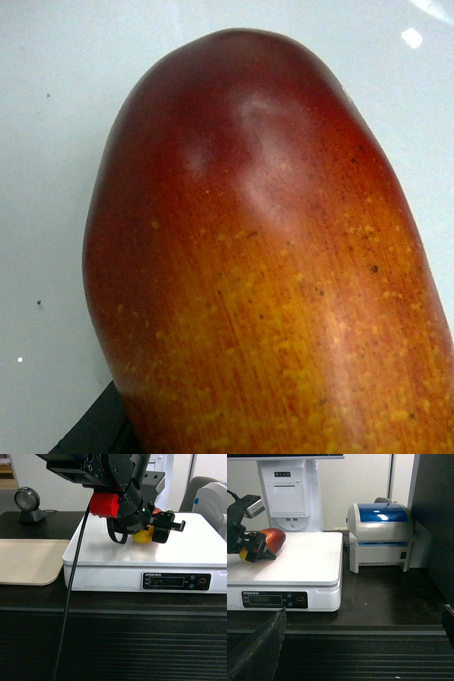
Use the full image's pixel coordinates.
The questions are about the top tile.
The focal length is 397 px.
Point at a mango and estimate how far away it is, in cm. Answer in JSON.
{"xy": [271, 284], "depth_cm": 5.8}
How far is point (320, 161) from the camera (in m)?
0.06
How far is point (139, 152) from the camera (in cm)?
6.6
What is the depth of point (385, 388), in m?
0.05
